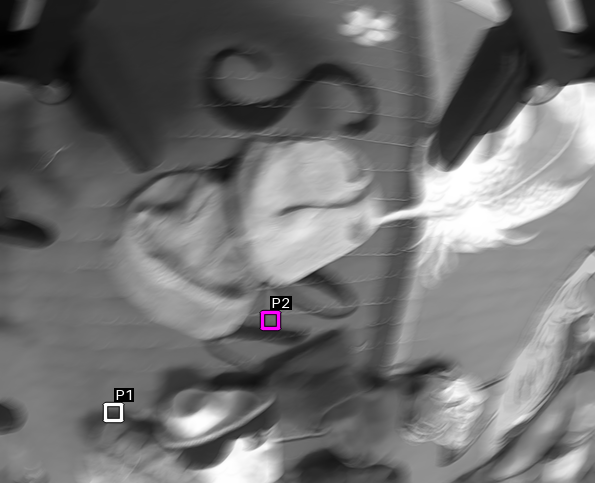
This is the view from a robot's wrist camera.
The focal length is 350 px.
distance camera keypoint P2 0.204 meters
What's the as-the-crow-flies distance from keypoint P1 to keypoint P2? 0.136 meters
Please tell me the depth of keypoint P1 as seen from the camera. 0.199 meters
